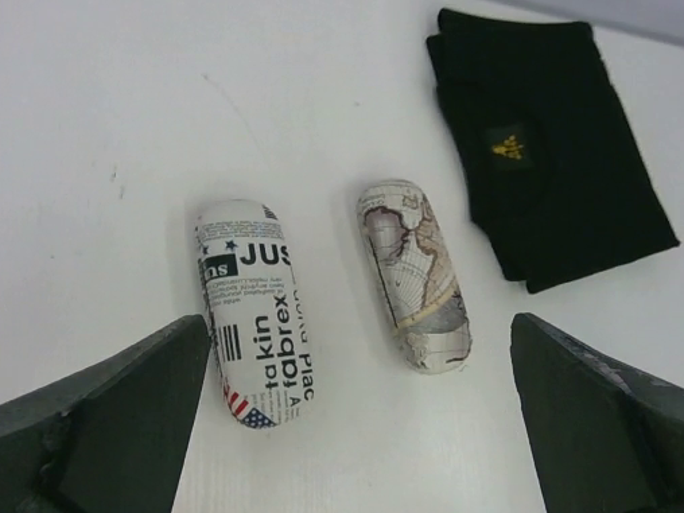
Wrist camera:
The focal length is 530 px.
**Question:** So how far away from us is the surface at x=517, y=183 in this picture?
**Answer:** approximately 0.481 meters

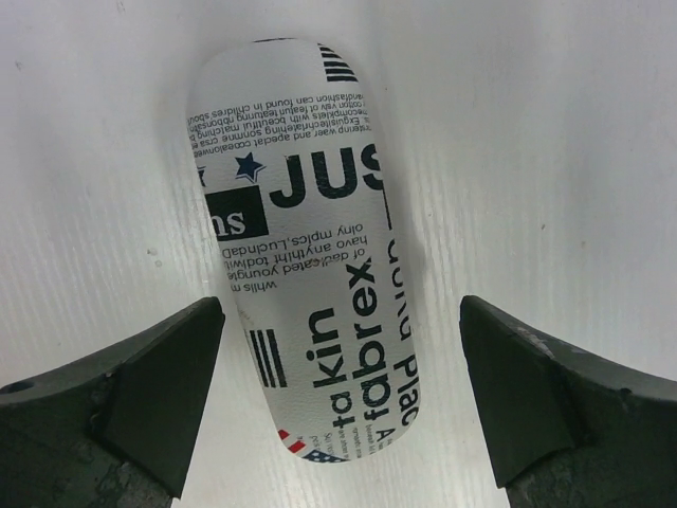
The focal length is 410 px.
**Question:** So how far away from us is the surface at x=389, y=133 in this picture?
**Answer:** approximately 0.162 meters

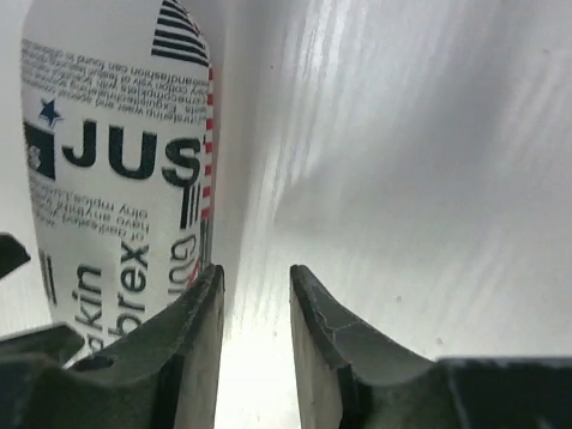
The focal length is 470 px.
**Question:** So how far away from us is the surface at x=176, y=236 in this picture?
**Answer:** approximately 0.149 meters

